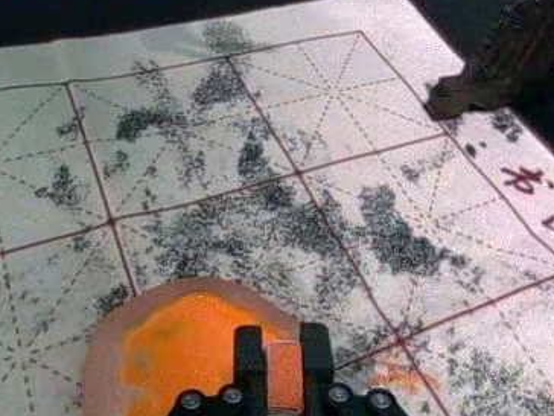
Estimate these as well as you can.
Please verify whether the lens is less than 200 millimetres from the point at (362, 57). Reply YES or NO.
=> NO
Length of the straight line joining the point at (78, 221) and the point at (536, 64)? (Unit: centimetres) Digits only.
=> 25.7
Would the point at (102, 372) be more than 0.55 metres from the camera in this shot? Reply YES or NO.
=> NO
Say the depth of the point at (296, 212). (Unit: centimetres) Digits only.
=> 29.9
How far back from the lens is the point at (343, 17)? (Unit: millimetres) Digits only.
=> 405
